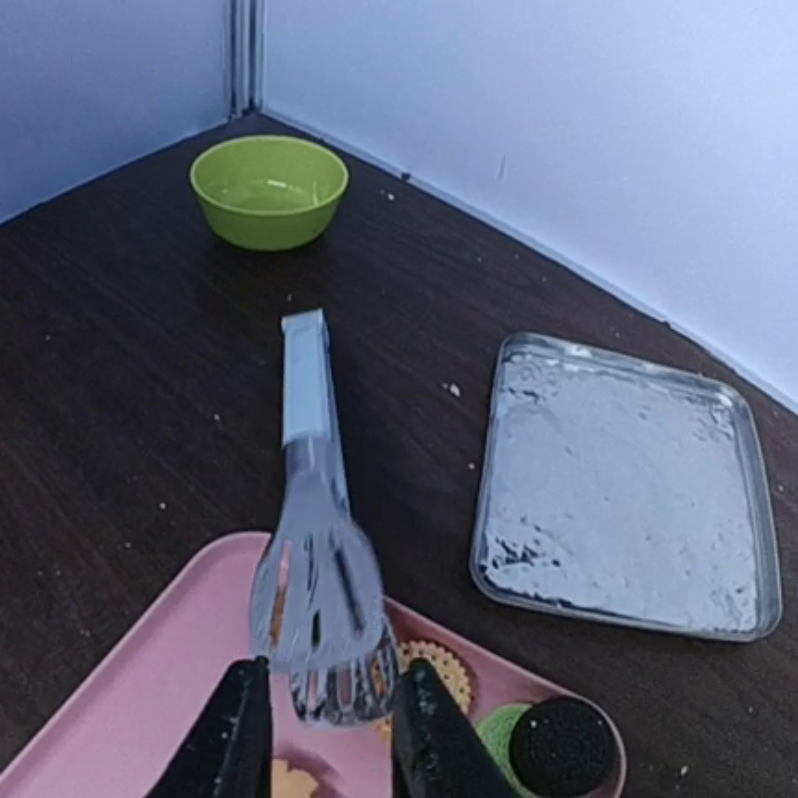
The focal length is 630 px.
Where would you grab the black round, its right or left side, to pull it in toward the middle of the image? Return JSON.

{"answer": "left"}

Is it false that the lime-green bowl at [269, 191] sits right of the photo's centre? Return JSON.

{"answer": "yes"}

